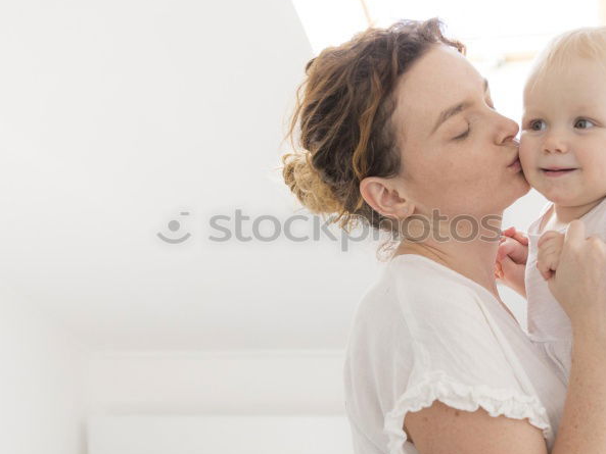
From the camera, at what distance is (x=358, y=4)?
110 inches

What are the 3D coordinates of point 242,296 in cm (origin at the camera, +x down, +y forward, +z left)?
(29, 399, 25)

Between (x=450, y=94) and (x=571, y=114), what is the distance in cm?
18

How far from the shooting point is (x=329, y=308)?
404 centimetres

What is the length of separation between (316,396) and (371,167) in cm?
309

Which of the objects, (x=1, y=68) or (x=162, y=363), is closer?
(x=1, y=68)

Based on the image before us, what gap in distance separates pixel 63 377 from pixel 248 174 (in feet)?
6.30

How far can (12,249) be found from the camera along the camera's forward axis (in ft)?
12.4

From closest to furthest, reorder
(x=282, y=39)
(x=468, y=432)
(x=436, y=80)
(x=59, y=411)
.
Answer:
(x=468, y=432), (x=436, y=80), (x=282, y=39), (x=59, y=411)

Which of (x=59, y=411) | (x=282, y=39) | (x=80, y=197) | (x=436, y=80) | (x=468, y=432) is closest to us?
(x=468, y=432)

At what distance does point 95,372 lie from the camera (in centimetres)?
470

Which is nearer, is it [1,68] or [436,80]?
[436,80]

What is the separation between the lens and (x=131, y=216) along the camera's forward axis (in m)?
3.37

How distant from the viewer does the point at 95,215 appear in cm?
338

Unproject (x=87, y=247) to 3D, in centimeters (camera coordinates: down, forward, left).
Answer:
(8, 369, 82)

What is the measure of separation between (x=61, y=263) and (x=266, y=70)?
1.69 m

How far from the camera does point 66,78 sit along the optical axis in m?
2.52

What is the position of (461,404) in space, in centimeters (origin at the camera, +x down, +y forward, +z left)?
(21, 112, -18)

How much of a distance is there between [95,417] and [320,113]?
3.41 m

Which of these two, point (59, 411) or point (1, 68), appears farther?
point (59, 411)

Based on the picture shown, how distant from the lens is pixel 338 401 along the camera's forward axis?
433 centimetres

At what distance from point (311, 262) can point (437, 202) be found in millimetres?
2324

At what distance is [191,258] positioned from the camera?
3.69m
